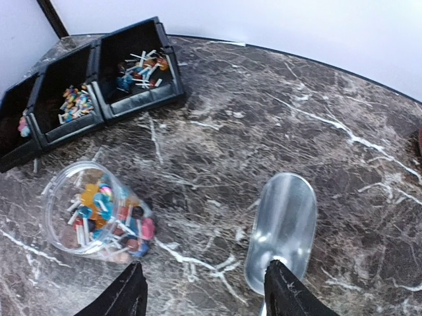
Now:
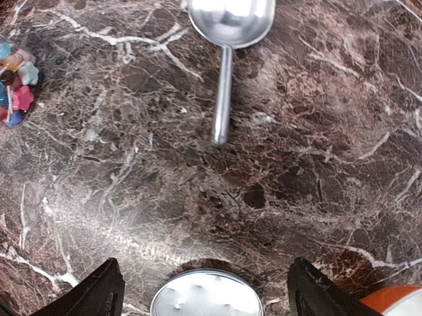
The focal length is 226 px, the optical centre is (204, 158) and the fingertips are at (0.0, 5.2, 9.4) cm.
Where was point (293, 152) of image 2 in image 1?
out of view
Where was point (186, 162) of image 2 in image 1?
out of view
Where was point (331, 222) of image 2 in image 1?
out of view
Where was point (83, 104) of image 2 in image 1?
[154, 303]
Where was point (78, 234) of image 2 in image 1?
out of view
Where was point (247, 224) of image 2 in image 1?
out of view
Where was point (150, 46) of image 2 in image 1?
[210, 272]
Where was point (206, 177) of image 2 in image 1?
out of view
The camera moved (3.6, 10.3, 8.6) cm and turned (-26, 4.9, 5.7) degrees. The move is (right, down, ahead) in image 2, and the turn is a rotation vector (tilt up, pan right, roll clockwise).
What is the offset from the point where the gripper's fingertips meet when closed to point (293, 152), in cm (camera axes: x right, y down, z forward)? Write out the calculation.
Match in image 1: out of view, so can't triangulate
Estimated depth ≈ 15.2 cm
Right of the camera ≈ 6.3 cm
Down from the camera ≈ -0.4 cm
Offset = (right, down, depth) - fingertips = (6.3, -0.4, 15.2) - (0.0, 5.2, 9.4) = (6.3, -5.6, 5.8) cm
Between the fingers? no
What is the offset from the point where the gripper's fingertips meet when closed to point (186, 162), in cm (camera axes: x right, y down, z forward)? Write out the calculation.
Match in image 1: out of view, so can't triangulate
Estimated depth ≈ 15.7 cm
Right of the camera = (x - centre x) × depth / focal length = (186 - 204) × 15.7 / 226 = -1.3 cm
Down from the camera = (y - centre y) × depth / focal length = (162 - 158) × 15.7 / 226 = 0.3 cm
Offset = (right, down, depth) - fingertips = (-1.3, 0.3, 15.7) - (0.0, 5.2, 9.4) = (-1.3, -4.9, 6.3) cm
Between the fingers? no
